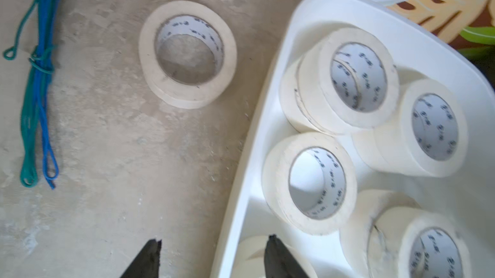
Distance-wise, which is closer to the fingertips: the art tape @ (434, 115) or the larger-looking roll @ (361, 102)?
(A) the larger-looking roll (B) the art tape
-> A
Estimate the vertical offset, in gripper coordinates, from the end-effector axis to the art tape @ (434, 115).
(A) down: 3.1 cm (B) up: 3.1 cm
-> A
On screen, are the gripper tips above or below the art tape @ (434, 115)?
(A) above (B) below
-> B
